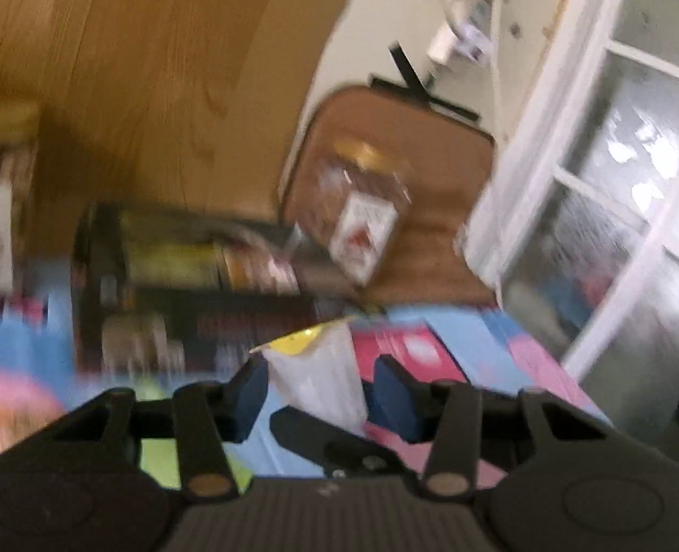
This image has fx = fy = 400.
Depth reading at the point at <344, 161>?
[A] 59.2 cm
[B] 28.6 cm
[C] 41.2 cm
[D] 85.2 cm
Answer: C
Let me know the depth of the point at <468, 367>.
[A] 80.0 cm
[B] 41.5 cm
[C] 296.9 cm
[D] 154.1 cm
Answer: B
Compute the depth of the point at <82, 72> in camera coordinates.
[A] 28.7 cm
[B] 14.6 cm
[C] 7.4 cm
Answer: A
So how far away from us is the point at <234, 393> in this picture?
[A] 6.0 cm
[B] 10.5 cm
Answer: B
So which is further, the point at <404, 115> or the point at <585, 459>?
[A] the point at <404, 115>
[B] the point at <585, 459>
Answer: A
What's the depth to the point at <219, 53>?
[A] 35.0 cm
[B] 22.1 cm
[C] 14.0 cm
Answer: A
